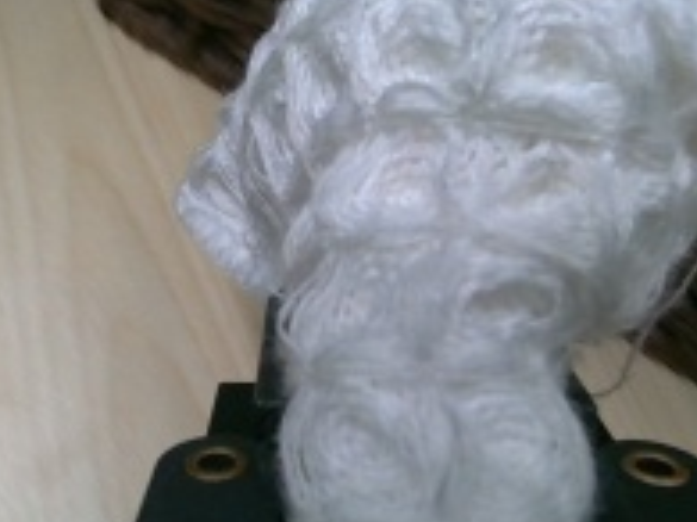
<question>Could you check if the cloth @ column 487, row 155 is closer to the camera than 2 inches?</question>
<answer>no</answer>
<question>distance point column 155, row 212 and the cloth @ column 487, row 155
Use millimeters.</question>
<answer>approx. 104 millimeters</answer>
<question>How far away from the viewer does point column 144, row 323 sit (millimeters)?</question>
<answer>approx. 148 millimeters</answer>
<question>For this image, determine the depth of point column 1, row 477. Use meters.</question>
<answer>approx. 0.13 meters</answer>
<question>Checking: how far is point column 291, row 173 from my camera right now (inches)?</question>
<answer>approx. 3 inches</answer>
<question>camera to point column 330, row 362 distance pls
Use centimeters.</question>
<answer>approx. 7 centimeters</answer>
